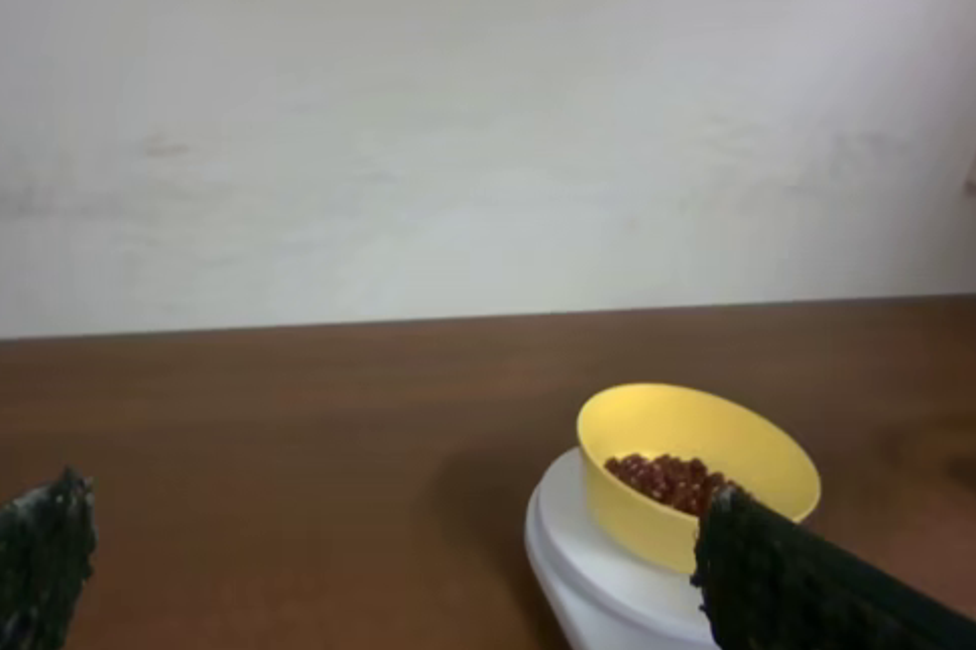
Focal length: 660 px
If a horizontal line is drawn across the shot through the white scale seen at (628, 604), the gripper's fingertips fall above it.
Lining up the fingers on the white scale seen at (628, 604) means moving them 105 mm right and 197 mm down.
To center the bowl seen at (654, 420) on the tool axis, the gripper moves 150 mm right and 172 mm down.
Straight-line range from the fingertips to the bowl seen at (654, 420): 339 mm.
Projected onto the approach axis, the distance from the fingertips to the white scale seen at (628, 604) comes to 142 mm.
